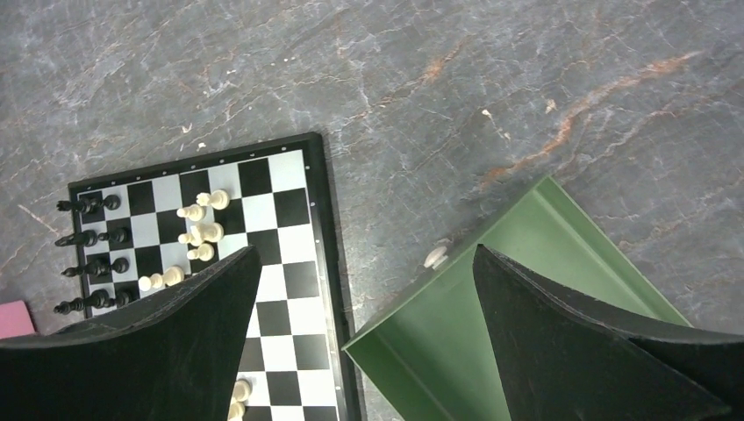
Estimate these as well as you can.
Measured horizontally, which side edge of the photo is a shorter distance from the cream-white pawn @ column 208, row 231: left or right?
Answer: Left.
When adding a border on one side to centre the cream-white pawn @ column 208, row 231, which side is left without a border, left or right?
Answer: Right.
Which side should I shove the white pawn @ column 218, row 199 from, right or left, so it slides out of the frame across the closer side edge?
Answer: Right.
